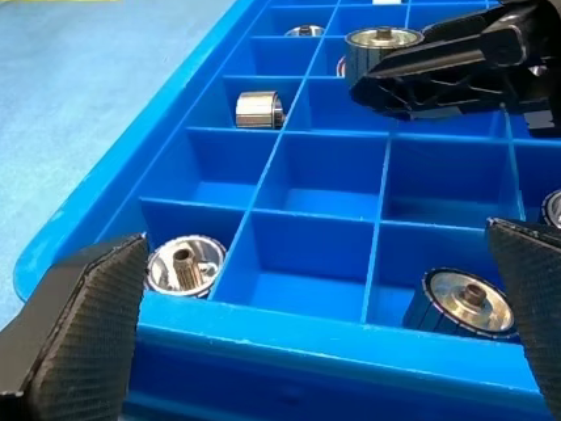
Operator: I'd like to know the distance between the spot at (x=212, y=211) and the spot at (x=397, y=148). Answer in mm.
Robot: 86 mm.
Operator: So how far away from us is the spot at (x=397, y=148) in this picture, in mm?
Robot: 227 mm.
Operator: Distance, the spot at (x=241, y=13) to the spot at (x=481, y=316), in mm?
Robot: 232 mm.
